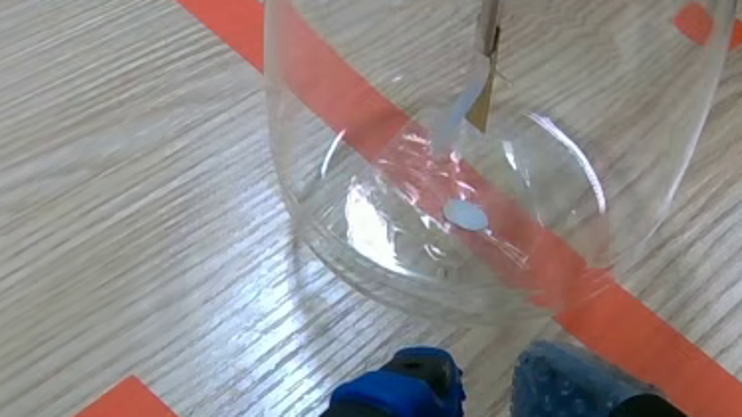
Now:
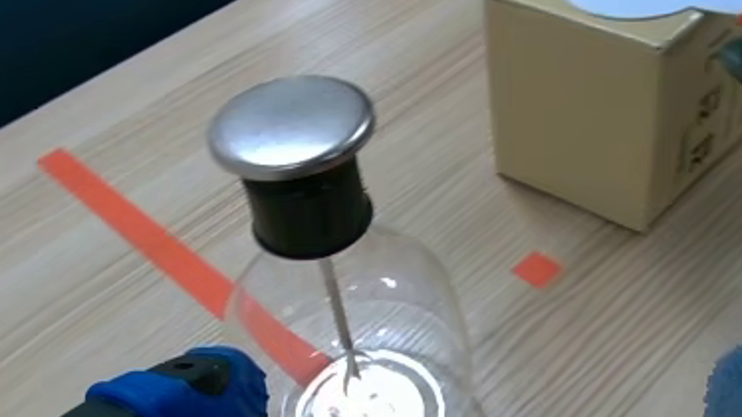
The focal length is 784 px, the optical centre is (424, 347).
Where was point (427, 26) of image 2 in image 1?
out of view
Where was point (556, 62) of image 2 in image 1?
out of view
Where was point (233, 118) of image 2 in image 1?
out of view
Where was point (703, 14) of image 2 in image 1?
out of view
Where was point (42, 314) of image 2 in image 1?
out of view
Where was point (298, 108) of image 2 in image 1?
out of view
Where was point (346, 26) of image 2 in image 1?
out of view
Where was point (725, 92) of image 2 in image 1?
out of view
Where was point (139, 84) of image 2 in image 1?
out of view
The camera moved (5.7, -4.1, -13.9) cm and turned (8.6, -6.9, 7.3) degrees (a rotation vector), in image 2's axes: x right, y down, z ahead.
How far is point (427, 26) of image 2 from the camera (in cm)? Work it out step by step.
In image 1: out of view, so can't triangulate
Depth ~ 55.5 cm
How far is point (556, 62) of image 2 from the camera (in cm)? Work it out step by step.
In image 1: out of view, so can't triangulate
Depth ~ 35.9 cm
